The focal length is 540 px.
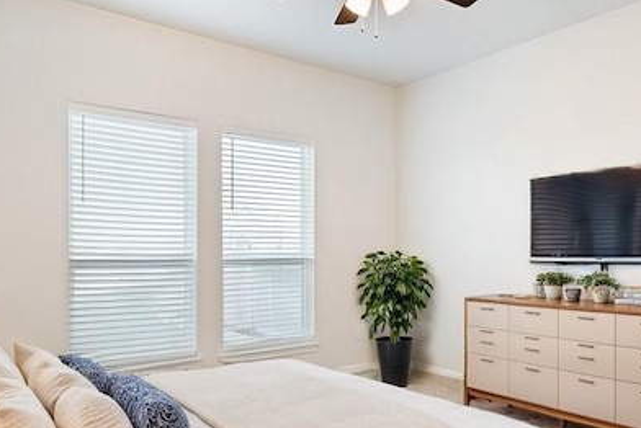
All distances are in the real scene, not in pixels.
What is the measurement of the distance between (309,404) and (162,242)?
7.54ft

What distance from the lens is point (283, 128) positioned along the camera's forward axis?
4820 mm

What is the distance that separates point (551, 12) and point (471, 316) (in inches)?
88.6

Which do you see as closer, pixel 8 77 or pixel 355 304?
pixel 8 77

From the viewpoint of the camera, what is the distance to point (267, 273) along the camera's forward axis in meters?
4.68

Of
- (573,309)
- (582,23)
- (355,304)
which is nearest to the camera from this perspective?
(573,309)

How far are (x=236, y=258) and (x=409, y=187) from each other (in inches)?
78.0

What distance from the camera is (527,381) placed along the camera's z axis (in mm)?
3605

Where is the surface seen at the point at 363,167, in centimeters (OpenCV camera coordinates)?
(43, -45, 537)

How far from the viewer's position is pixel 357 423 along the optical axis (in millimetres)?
1990

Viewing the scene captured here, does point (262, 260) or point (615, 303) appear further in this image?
point (262, 260)

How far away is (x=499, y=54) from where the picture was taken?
15.2 ft

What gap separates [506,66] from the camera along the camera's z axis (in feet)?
15.0

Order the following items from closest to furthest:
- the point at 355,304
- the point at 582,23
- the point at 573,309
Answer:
the point at 573,309, the point at 582,23, the point at 355,304

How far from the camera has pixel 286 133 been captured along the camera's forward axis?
191 inches

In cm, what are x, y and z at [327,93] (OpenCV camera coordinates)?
(8, -110, 513)

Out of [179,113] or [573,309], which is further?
[179,113]

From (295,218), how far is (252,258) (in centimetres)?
58

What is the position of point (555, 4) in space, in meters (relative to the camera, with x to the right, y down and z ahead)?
(1.60, -1.42, 3.73)

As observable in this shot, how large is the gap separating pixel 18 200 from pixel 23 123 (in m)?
0.50

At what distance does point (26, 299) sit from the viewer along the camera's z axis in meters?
3.59

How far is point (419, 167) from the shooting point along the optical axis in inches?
212

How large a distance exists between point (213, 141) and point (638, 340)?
3.31m
